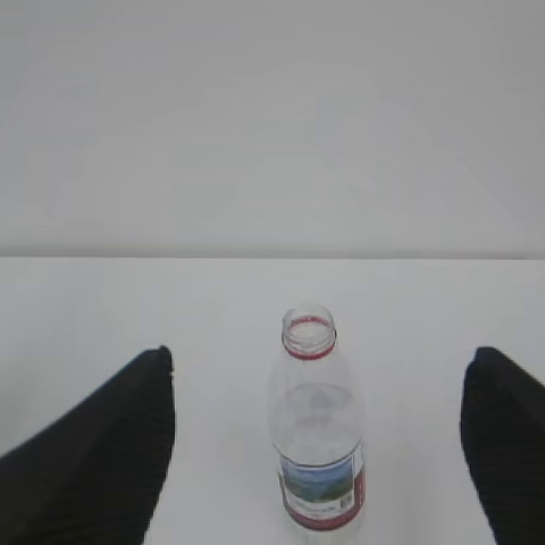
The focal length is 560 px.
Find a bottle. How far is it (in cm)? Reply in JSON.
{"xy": [317, 455], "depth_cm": 33.8}
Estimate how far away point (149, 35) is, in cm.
53.1
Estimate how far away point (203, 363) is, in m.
0.551
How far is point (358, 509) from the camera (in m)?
0.401
